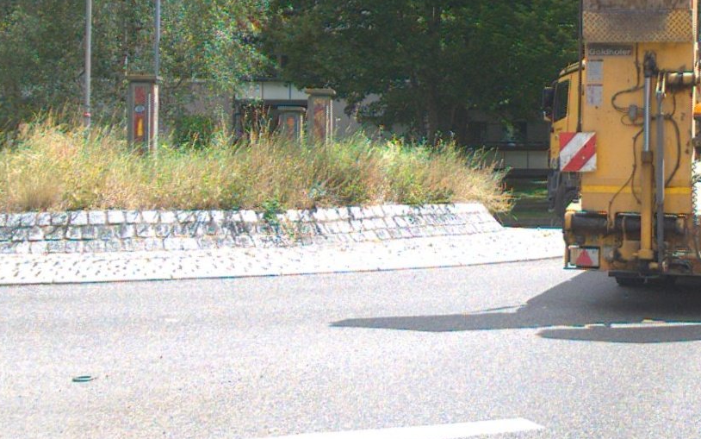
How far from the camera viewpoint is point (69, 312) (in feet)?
34.8

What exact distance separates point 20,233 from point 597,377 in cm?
800

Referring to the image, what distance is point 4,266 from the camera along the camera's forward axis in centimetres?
1318

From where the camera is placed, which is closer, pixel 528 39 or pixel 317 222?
pixel 317 222

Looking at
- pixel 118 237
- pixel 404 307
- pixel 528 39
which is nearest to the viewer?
pixel 404 307

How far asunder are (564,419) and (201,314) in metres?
4.34

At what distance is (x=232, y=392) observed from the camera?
750 centimetres

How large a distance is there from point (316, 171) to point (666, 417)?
9.40m

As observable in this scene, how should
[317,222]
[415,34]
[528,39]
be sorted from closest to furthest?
[317,222] < [528,39] < [415,34]

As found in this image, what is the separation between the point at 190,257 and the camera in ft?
44.7

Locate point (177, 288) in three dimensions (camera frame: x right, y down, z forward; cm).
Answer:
(-145, 55, 1187)

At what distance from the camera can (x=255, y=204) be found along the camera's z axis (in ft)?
50.2

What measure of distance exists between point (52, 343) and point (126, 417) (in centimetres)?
241

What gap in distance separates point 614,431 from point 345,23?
3090 cm

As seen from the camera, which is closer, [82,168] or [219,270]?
[219,270]

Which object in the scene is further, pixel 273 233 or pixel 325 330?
pixel 273 233

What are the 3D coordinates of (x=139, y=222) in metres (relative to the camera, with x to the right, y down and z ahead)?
(-2.16, 0.02, 14.51)

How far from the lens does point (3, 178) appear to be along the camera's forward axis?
14963 millimetres

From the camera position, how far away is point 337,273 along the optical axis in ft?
41.8

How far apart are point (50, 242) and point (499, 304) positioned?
210 inches

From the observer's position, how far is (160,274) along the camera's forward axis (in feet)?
40.8

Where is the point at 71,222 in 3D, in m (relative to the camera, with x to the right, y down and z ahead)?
(-2.83, 0.02, 14.36)

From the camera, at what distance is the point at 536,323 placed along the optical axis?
9.79m
